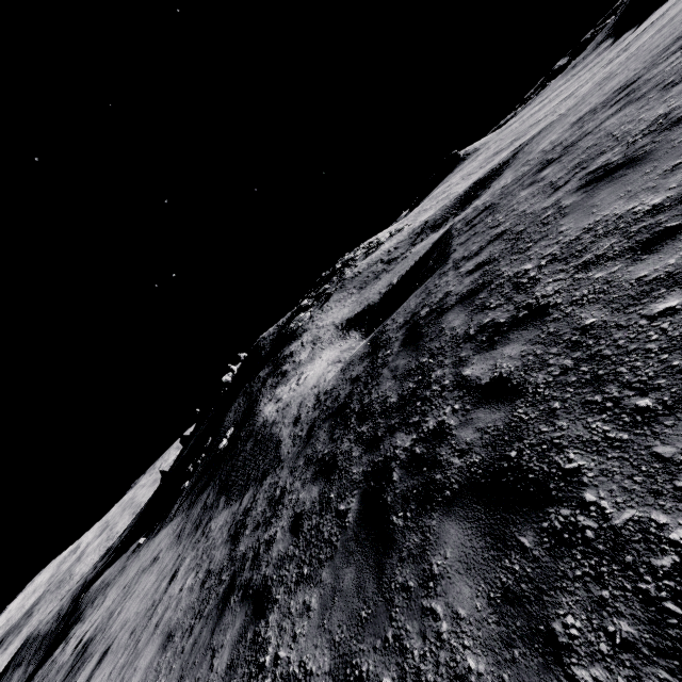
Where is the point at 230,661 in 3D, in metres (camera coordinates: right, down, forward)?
(-1.41, 4.09, 4.35)

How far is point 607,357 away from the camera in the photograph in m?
2.60

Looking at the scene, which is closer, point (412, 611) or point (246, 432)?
point (412, 611)

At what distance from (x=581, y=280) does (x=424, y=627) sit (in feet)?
11.5

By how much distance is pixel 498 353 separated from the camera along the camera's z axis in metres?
3.96

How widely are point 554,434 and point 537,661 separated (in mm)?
1376

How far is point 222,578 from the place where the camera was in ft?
23.0

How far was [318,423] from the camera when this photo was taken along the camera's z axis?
933 centimetres

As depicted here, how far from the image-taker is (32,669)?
4341cm

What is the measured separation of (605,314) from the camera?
2920mm

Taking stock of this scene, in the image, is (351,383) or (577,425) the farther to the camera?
(351,383)

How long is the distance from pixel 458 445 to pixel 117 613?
16984 millimetres

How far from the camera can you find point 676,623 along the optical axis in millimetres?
1411

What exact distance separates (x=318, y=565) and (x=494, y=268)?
213 inches

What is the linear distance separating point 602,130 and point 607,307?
6.56m

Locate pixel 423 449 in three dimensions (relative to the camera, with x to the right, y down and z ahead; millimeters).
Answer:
(955, 1251, 3943)

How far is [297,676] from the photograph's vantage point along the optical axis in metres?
3.14

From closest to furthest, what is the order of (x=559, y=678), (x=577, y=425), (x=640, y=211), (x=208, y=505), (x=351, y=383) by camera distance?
(x=559, y=678)
(x=577, y=425)
(x=640, y=211)
(x=351, y=383)
(x=208, y=505)

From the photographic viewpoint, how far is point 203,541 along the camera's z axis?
432 inches

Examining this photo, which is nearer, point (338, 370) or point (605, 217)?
point (605, 217)

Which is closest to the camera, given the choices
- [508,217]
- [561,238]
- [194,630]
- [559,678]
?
[559,678]

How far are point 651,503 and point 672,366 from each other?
0.91m

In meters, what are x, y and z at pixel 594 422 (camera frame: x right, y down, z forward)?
(1.73, 0.56, 2.34)
